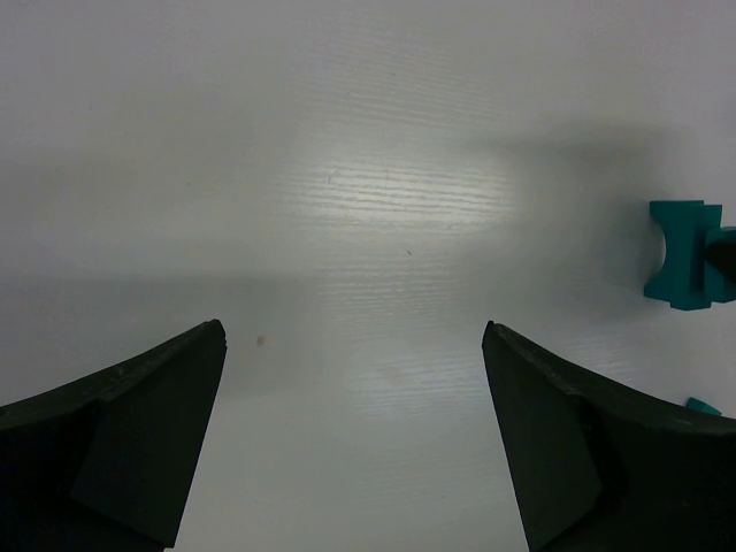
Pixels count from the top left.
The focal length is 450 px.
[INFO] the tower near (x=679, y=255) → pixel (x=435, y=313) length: 19 cm
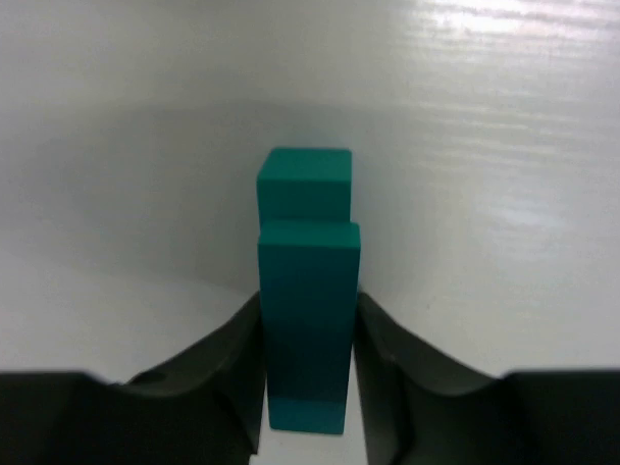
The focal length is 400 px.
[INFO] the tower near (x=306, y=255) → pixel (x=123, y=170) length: 7 cm
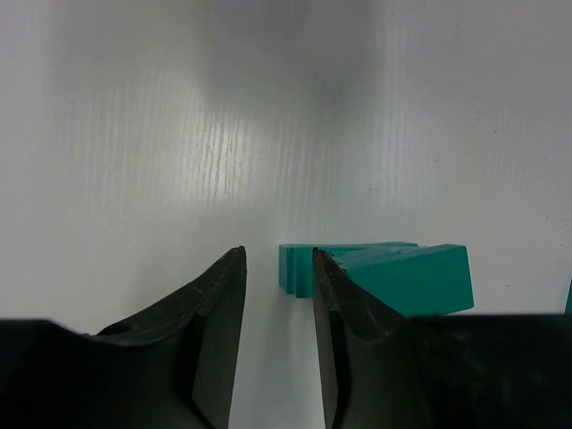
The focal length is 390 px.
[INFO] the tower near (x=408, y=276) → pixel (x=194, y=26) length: 18 cm
